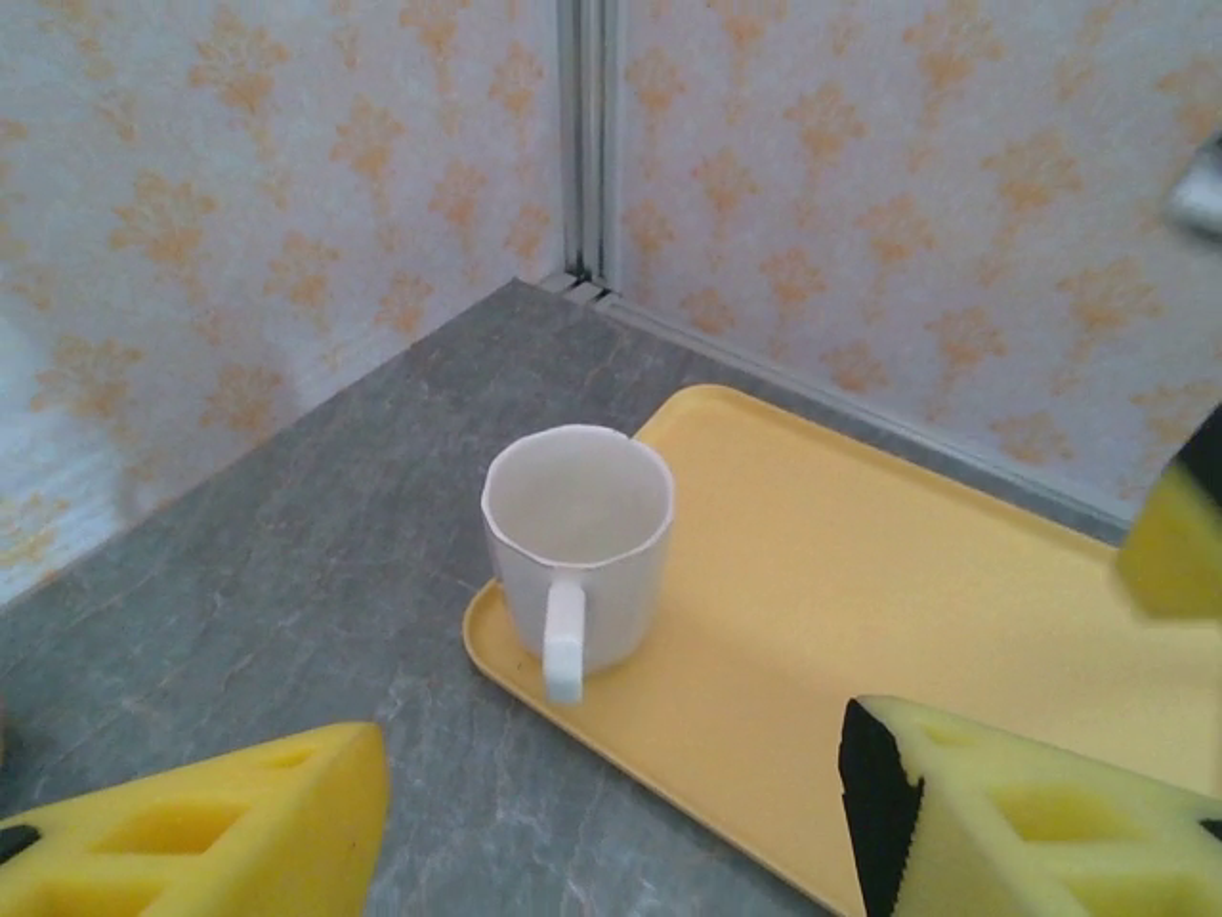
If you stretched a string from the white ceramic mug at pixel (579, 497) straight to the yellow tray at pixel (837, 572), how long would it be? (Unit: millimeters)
171 mm.
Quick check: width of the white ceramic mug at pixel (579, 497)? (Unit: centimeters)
7.6 cm.
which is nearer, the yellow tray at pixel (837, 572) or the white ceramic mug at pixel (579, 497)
The white ceramic mug.
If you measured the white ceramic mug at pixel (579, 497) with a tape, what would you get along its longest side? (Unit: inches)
4.6 in.
